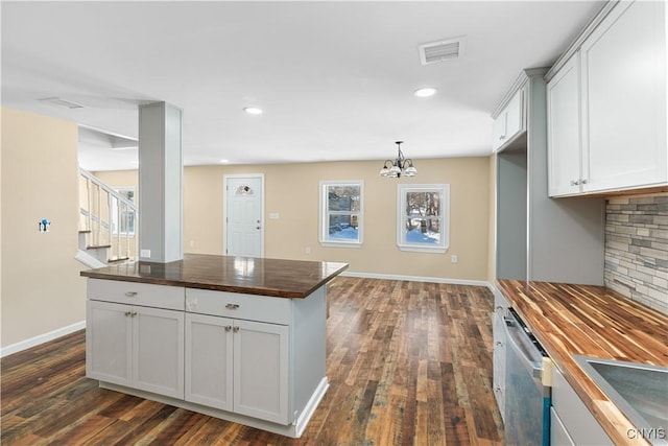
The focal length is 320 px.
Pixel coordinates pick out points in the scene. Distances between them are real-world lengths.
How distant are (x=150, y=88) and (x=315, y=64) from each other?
136 centimetres

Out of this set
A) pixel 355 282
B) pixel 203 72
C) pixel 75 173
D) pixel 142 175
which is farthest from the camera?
pixel 355 282

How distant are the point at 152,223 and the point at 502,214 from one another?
3.06 meters

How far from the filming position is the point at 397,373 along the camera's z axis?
268 cm

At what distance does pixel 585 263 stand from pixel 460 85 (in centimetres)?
148

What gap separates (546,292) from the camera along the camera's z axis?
6.05 feet

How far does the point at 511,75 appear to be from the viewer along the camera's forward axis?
7.16 feet

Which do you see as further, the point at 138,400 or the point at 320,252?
the point at 320,252

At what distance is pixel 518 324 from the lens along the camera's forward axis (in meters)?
1.59

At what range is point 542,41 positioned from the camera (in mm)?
1753

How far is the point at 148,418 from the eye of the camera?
2.07 meters

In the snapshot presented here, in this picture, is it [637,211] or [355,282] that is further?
[355,282]

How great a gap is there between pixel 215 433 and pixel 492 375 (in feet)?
6.99

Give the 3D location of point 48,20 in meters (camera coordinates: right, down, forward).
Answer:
(-1.42, -1.01, 1.60)

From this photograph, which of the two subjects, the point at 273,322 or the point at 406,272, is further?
the point at 406,272

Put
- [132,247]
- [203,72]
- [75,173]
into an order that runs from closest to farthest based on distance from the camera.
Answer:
[203,72] < [75,173] < [132,247]

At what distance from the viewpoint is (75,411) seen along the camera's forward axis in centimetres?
214

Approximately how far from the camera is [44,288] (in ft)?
10.7

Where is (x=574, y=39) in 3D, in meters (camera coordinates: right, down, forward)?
(1.28, -0.98, 1.71)

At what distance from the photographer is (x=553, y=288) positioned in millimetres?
1922

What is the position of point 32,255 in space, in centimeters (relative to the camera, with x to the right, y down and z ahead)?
(-297, 32, 316)

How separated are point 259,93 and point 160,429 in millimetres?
2443

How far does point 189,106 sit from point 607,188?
3.08m
